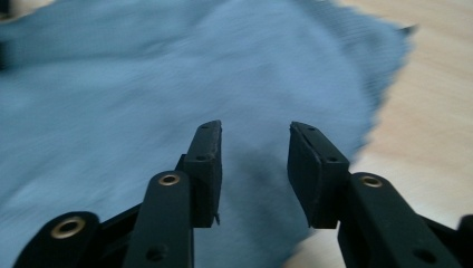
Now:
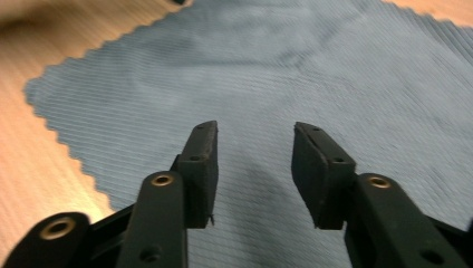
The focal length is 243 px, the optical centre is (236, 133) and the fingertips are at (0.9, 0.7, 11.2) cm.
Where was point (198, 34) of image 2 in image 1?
[59, 30]
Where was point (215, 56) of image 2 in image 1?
[78, 50]
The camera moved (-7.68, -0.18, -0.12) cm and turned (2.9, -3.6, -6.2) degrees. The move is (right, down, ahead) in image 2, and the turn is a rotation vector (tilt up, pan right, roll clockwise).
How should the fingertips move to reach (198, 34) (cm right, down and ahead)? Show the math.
In image 1: (59, 30)
Lens distortion: small
Without the rotation = (59, 30) rotated by (-2.9, 3.6, 6.2) degrees = (95, 32)
Shift in x = 95 − 198 = -103 px
Pixels from centre = 95 − 236 = -141 px
Depth = (focal length × move right − pixels from centre × move ahead) ÷ shift = (243 × (-7.68) − (-141) × (-0.12)) ÷ (-103) = (-1866.24 − 16.92) ÷ (-103) = -1883.16 ÷ (-103) = 18.3 cm
Right of the camera = (x − centre x) × depth ÷ focal length = (198 − 236) × 18.3 ÷ 243 = -2.9 cm
Down from the camera = (y − centre y) × depth ÷ focal length = (34 − 133) × 18.3 ÷ 243 = -7.5 cm
Offset = (right, down, depth) − fingertips = (-2.9, -7.5, 18.3) − (0.9, 0.7, 11.2) = (-3.8, -8.2, 7.1) cm
Between the fingers? no
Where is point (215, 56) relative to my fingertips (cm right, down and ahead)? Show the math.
In image 1: (78, 50)
Lens distortion: small
Without the rotation = (78, 50) rotated by (-2.9, 3.6, 6.2) degrees = (110, 51)
Shift in x = 110 − 215 = -105 px
Pixels from centre = 110 − 236 = -126 px
Depth = (focal length × move right − pixels from centre × move ahead) ÷ shift = (243 × (-7.68) − (-126) × (-0.12)) ÷ (-105) = (-1866.24 − 15.12) ÷ (-105) = -1881.36 ÷ (-105) = 17.9 cm
Right of the camera = (x − centre x) × depth ÷ focal length = (215 − 236) × 17.9 ÷ 243 = -1.5 cm
Down from the camera = (y − centre y) × depth ÷ focal length = (56 − 133) × 17.9 ÷ 243 = -5.7 cm
Offset = (right, down, depth) − fingertips = (-1.5, -5.7, 17.9) − (0.9, 0.7, 11.2) = (-2.4, -6.4, 6.7) cm
Between the fingers? no
